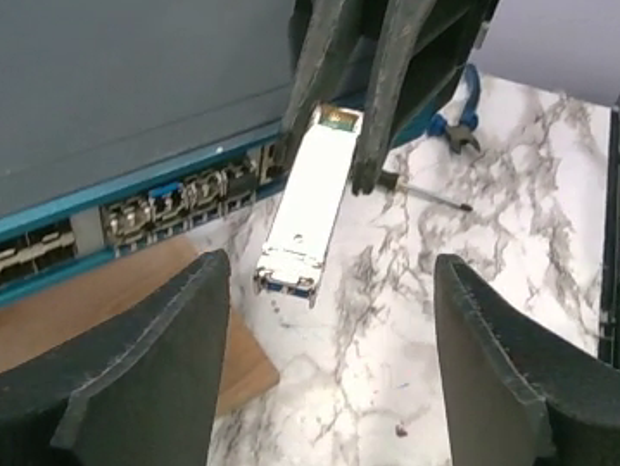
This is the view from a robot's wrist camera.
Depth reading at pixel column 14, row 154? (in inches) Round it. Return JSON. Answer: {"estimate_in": 9}
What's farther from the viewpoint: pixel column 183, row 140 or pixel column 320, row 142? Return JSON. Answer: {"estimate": "pixel column 183, row 140"}
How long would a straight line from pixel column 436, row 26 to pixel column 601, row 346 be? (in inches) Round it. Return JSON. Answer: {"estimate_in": 18}
